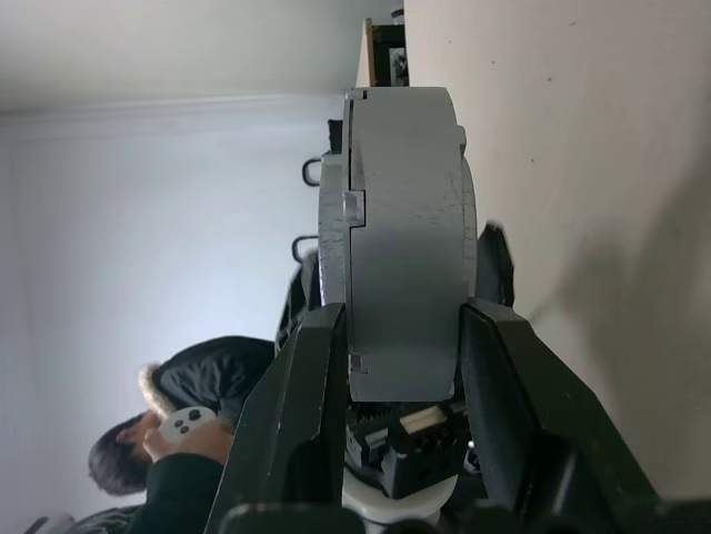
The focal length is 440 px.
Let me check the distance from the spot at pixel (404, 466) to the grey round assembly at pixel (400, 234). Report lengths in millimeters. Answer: 94 millimetres
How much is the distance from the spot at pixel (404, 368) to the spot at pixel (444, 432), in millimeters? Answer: 63 millimetres
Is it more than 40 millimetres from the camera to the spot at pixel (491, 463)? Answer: yes
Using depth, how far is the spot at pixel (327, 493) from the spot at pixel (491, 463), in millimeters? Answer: 29 millimetres
